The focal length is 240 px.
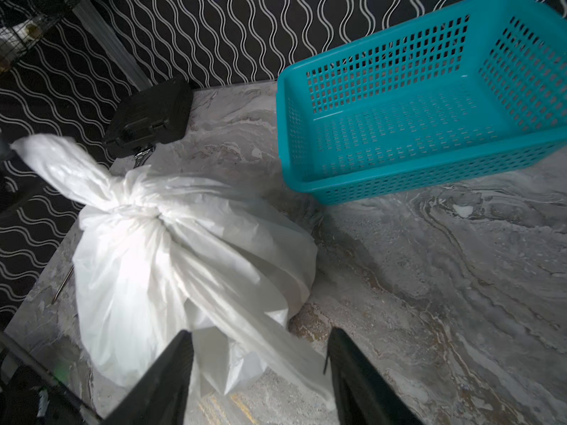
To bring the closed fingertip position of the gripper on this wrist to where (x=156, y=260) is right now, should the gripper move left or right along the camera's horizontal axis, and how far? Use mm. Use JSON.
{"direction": "left", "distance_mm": 73}

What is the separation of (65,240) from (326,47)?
773 mm

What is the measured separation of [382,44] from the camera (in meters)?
0.406

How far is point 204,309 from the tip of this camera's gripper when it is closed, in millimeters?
58

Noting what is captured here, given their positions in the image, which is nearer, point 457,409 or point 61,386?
point 457,409

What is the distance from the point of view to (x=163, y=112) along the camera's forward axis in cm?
58.2

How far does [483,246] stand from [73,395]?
0.639 meters

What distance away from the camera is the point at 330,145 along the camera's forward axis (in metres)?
0.465

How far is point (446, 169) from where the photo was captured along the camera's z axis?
0.327 m

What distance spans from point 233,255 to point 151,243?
0.175 feet

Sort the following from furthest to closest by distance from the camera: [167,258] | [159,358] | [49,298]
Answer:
[49,298] > [167,258] > [159,358]

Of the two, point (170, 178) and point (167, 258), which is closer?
point (167, 258)

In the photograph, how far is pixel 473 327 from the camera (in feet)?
0.942

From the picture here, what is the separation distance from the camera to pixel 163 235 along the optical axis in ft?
0.485

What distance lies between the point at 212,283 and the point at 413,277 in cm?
28.0

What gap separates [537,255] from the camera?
30.5 cm

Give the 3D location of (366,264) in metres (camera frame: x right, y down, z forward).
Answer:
(0.115, 0.067, 0.347)

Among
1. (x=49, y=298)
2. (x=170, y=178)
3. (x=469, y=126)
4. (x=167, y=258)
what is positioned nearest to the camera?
(x=167, y=258)

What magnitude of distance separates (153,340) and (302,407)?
0.737 feet

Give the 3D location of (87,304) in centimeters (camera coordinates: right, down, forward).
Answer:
(-14.0, 6.1, 15.9)

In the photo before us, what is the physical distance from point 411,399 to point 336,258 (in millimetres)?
164

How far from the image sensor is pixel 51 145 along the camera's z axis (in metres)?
0.145

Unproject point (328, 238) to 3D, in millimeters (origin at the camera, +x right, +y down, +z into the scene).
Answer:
(69, 38, 380)

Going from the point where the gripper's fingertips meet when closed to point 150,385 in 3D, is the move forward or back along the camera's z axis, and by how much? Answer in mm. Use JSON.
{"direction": "back", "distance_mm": 32}

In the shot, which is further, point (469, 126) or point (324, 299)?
point (469, 126)

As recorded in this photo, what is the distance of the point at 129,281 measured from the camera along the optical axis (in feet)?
0.488

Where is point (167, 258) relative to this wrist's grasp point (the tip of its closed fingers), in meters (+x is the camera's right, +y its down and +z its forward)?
(-0.064, -0.023, 0.046)
